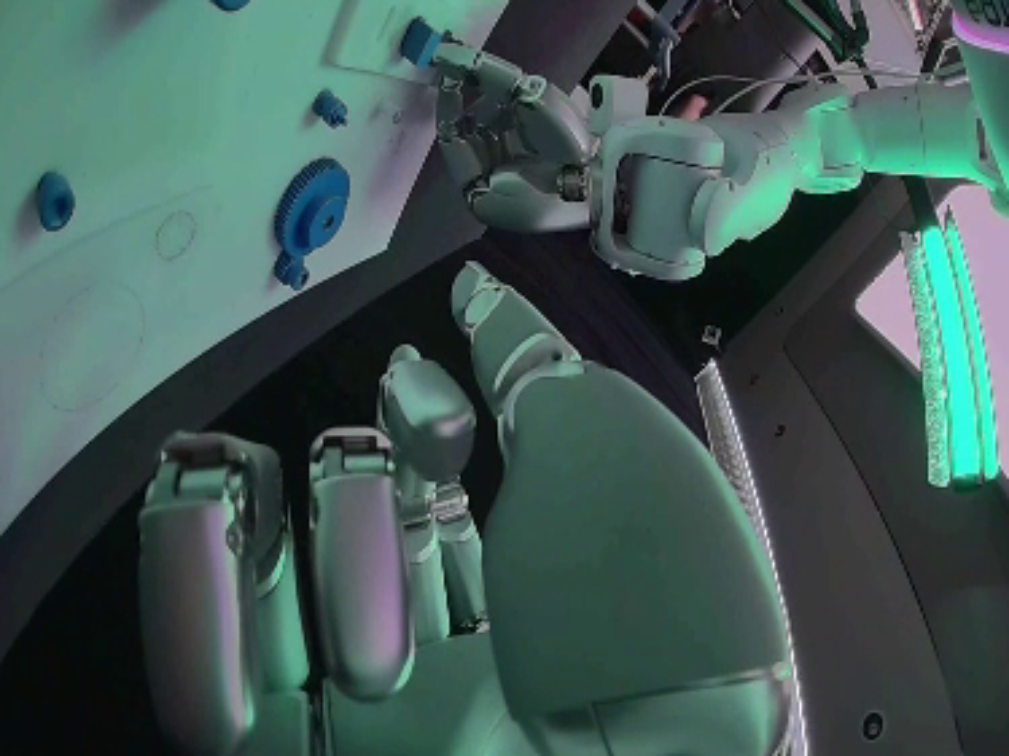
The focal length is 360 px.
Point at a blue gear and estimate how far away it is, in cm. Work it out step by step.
Pixel: (313, 211)
Edge pixels: (295, 257), (328, 160)
Apparent size = sqrt((328 - 295)^2 + (257 - 160)^2) = 102 px
Real size: about 5.7 cm
Distance from the camera = focal length * real size / apparent size = 360 * 5.7 / 102 = 20.1 cm
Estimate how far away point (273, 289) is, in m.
0.234
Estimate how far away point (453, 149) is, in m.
0.258
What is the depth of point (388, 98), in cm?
20.9
